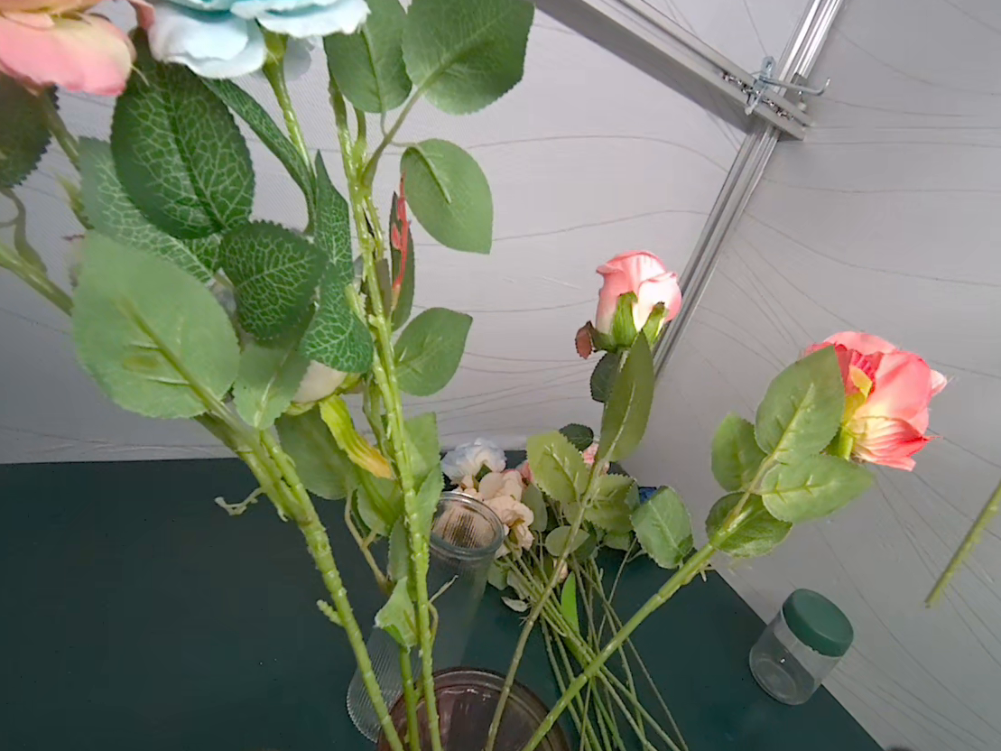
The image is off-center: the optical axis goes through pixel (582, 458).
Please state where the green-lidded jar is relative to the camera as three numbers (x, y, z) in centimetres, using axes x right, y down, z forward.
(26.3, 20.4, 69.8)
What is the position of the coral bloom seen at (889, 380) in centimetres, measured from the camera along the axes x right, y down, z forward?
(15.8, -3.3, 30.7)
